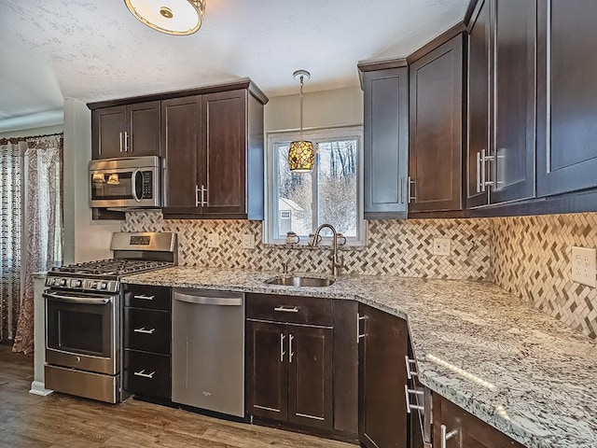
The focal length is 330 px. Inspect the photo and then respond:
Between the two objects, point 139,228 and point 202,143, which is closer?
point 202,143

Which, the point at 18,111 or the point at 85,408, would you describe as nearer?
the point at 85,408

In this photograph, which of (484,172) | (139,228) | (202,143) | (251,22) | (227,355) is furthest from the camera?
(139,228)

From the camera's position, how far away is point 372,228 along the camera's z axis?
2557 millimetres

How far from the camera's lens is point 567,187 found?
0.74 meters

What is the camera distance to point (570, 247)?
129 centimetres

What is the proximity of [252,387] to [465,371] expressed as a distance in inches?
63.5

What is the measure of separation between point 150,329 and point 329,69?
2.29 meters

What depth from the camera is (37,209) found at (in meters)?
3.45

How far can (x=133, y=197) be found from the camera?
275cm

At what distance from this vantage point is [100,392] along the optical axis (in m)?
2.42

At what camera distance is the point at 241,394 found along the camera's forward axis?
2.17 metres

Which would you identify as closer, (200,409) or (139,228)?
(200,409)

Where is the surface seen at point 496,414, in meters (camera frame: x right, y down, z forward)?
(0.43, 0.41, 0.71)

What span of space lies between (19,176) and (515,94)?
4.49 m

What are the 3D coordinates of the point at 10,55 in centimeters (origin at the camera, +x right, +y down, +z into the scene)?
(-191, -112, 217)

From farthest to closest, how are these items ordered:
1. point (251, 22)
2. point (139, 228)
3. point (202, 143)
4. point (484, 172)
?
1. point (139, 228)
2. point (202, 143)
3. point (251, 22)
4. point (484, 172)

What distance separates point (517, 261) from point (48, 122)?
454cm

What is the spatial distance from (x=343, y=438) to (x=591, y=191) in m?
1.96

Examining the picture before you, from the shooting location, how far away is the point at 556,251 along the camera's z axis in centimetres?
139

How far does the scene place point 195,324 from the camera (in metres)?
2.28

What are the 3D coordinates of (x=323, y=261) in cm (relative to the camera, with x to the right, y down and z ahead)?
(20, 31, 266)

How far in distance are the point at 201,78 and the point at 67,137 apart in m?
1.42
